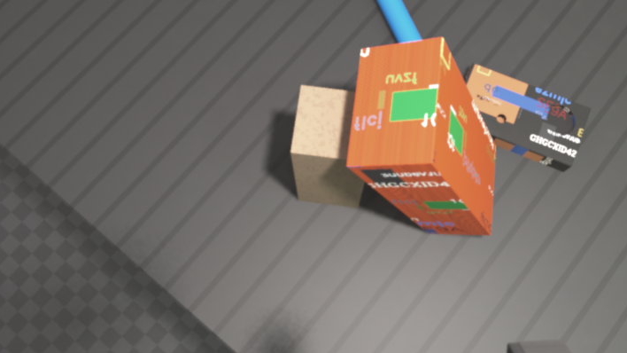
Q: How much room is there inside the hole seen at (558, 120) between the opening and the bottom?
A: Approximately 4 mm.
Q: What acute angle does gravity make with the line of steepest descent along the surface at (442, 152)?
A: Approximately 27°.
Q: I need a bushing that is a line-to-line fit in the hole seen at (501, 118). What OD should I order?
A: Approximately 8 mm.
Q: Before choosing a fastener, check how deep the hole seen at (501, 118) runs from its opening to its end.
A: Approximately 6 mm.
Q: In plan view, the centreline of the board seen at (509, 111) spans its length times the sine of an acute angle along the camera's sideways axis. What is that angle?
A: Approximately 63°.
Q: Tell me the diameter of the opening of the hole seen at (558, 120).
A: Approximately 27 mm.
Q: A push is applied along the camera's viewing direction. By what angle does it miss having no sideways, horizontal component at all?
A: Approximately 17°.
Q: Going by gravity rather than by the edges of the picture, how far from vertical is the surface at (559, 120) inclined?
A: Approximately 90°.
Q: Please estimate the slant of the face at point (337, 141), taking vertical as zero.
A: Approximately 90°.
